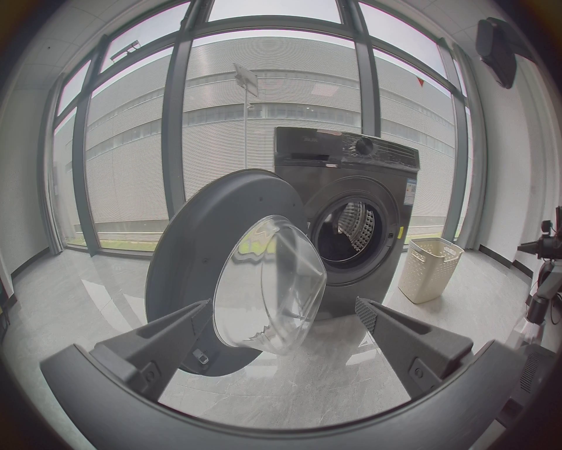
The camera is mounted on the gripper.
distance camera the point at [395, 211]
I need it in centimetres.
51.2 centimetres.

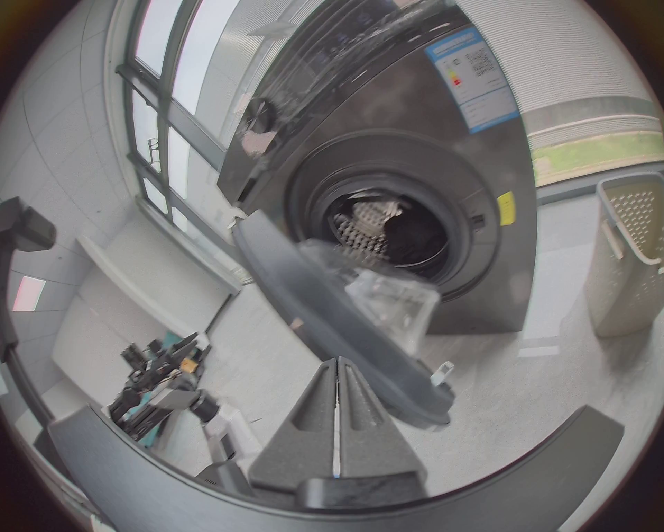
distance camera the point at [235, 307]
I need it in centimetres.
280.4 centimetres.

